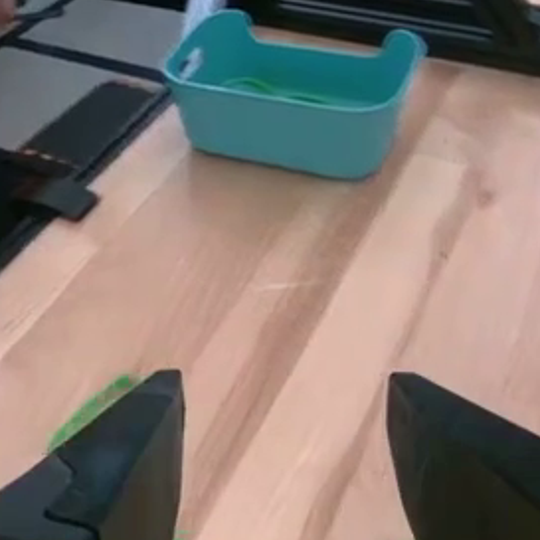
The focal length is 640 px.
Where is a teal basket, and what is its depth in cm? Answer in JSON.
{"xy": [291, 107], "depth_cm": 37.2}
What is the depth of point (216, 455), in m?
0.289
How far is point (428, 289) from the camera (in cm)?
34.6
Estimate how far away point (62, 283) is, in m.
0.369
